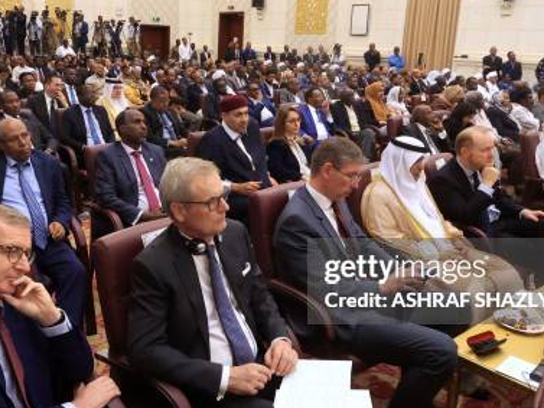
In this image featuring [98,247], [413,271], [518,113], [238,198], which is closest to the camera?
[98,247]

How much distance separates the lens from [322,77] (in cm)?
999

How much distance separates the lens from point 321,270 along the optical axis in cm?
239

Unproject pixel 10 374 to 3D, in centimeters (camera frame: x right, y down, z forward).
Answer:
(-73, 47, 148)

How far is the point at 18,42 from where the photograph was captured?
42.6ft

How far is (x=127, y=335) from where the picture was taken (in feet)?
5.93

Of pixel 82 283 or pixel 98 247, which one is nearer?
pixel 98 247

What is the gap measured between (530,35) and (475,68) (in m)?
1.27

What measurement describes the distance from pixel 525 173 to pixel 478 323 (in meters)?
2.34

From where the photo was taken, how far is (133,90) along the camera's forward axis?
302 inches

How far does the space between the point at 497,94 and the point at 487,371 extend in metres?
6.83

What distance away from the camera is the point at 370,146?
19.4ft

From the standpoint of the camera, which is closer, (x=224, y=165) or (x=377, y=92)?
(x=224, y=165)

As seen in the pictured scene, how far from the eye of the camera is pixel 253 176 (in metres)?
4.03

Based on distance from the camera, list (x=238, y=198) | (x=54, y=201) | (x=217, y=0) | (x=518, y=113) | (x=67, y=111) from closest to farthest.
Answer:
(x=54, y=201) < (x=238, y=198) < (x=67, y=111) < (x=518, y=113) < (x=217, y=0)

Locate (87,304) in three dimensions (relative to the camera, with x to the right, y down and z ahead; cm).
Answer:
(-104, 57, 302)

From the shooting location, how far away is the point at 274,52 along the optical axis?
1663 cm

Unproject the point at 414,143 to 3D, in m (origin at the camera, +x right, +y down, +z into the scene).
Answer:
(0.75, -0.32, 2.94)

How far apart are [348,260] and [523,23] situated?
11.5 metres

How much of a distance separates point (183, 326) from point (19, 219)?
2.12 ft

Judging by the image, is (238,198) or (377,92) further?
(377,92)

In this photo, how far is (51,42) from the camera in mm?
13775

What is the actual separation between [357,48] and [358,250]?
13.1 m
